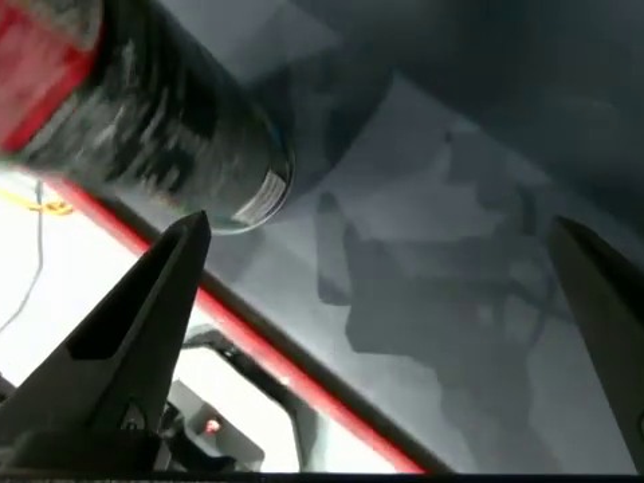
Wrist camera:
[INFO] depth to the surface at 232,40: 26 cm.
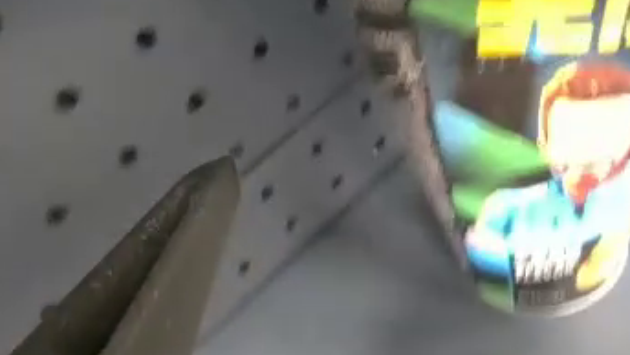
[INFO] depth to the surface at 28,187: 17 cm.
